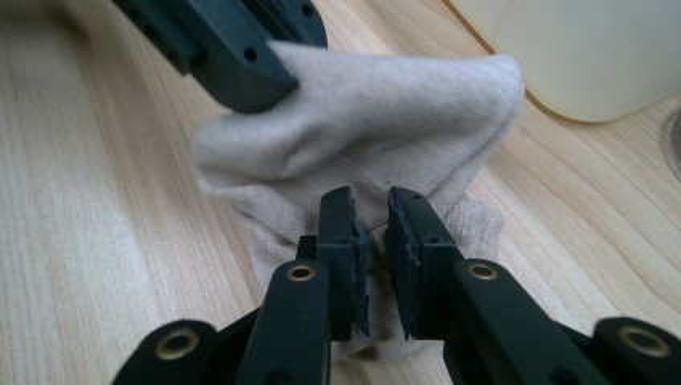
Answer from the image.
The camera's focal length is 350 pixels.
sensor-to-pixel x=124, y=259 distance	11.3 centimeters
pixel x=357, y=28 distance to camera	16.8 centimeters
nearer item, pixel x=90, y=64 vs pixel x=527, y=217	pixel x=527, y=217
